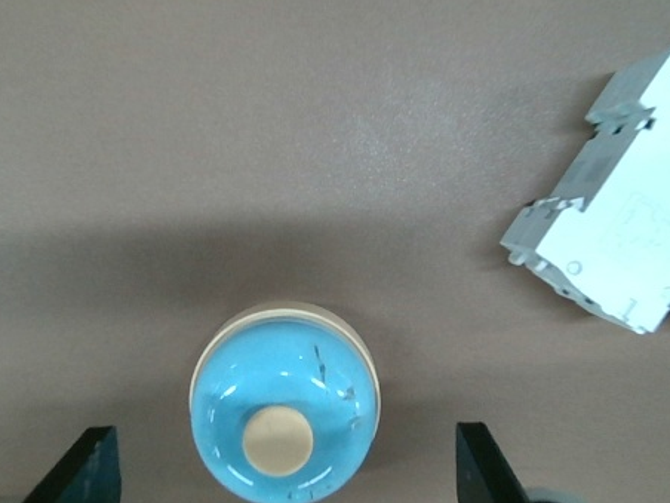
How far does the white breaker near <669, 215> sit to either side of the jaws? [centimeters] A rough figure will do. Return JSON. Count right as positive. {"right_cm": 11}
